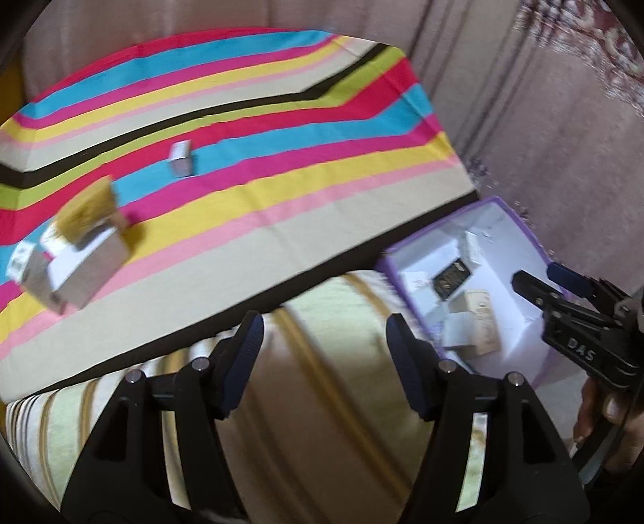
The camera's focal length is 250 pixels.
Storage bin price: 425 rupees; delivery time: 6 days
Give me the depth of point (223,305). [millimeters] That's 181 mm.
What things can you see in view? Striped cloths, small boxes, a yellowish item, an open bin, a curtain, a hand and black grippers
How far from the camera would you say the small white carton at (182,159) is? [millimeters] Around 231 mm.
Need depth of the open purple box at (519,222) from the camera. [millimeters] I'd say 336 mm.
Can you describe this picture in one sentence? Your black gripper is in front of a colourful striped cloth with a few small pale boxes and a yellowish item on it, beside an open bin holding more small items.
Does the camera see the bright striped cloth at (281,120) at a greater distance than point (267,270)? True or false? True
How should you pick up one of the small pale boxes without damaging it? Close your jaws gently on two opposite sides so that you don't crush it.
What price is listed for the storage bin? 425 rupees
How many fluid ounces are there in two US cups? Two US cups hold 16 US fluid ounces.
